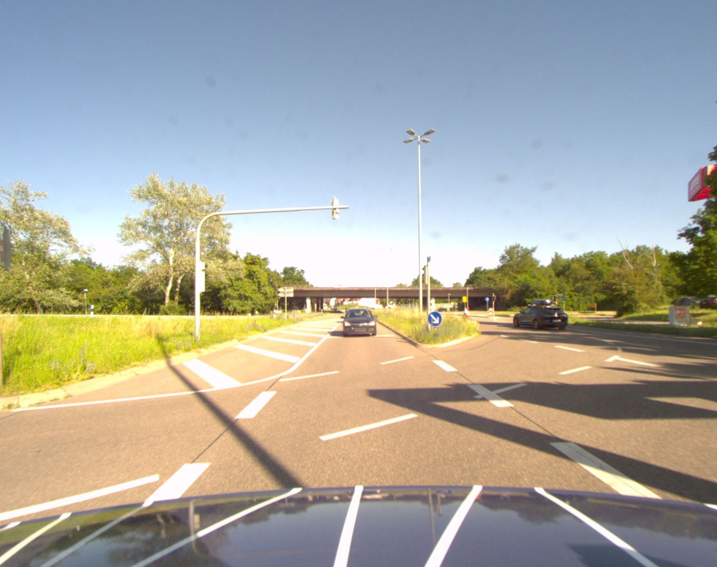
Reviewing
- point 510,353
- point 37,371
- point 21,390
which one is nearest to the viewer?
point 21,390

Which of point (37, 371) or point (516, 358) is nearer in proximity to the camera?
point (37, 371)

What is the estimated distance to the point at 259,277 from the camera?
2182 inches

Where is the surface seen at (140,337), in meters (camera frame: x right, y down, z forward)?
(-8.09, 2.02, 12.89)

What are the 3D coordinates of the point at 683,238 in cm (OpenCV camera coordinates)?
(2751, -374, 3002)

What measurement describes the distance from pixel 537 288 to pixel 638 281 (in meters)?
42.7

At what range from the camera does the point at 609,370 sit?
8267mm

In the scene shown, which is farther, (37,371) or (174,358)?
(174,358)

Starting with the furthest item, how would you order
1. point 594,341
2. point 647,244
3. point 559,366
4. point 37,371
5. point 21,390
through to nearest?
1. point 647,244
2. point 594,341
3. point 559,366
4. point 37,371
5. point 21,390

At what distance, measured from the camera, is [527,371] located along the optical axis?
8.22 m

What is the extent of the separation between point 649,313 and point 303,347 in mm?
37237

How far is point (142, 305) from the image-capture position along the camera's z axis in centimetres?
5104

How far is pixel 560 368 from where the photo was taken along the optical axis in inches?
337

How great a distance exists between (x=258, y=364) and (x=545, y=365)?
7999 mm

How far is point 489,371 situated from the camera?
8168 mm

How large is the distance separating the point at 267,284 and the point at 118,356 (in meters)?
49.0

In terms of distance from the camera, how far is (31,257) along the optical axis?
30.7 meters

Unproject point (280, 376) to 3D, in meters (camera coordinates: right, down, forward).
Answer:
(-1.89, 2.25, 8.34)

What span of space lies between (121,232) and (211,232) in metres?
12.5

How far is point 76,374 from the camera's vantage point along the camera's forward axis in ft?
24.8

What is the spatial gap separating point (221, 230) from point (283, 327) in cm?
2184

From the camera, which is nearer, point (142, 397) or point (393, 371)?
point (142, 397)

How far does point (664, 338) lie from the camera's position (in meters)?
17.8
